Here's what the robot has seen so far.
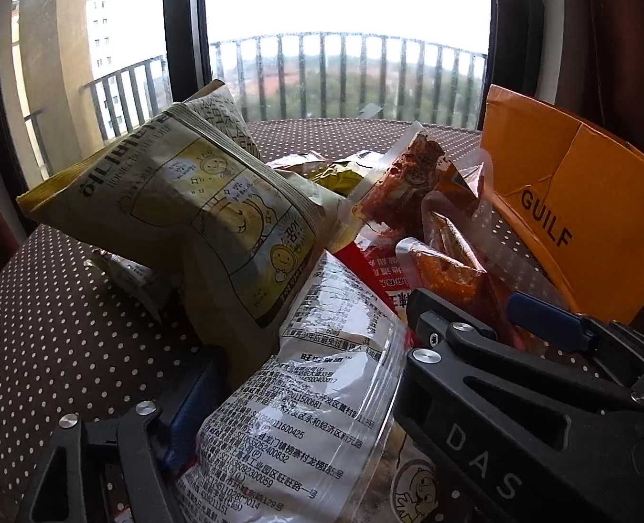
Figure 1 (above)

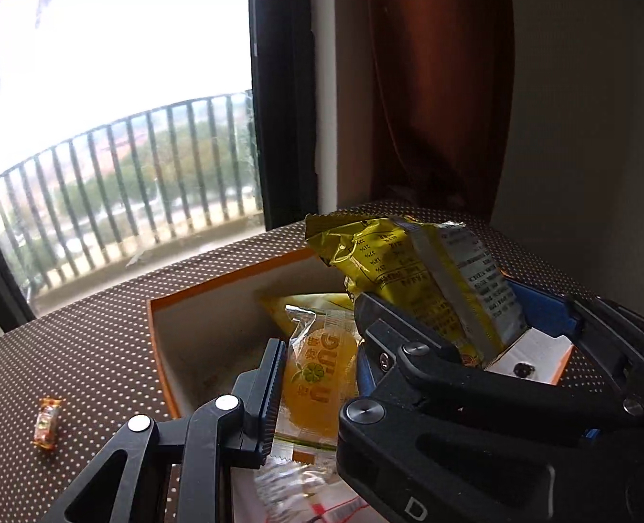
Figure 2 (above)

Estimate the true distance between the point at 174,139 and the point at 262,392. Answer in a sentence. I'd say 567 mm.
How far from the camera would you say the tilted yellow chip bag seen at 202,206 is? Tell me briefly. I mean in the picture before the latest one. Maybe 93 mm.
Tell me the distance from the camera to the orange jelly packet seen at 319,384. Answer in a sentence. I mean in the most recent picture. That's 102 mm.
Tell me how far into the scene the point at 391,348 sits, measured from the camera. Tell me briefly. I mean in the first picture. Close to 87 mm.
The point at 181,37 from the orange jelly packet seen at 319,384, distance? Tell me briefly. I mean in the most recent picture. Roughly 601 mm in a straight line.
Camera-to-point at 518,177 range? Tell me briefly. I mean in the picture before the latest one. About 201 mm from the camera.
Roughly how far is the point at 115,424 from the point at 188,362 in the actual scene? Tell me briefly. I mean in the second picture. Straight line: 105 mm.
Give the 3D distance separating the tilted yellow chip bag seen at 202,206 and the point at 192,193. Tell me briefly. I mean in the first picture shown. About 7 mm, straight-line.
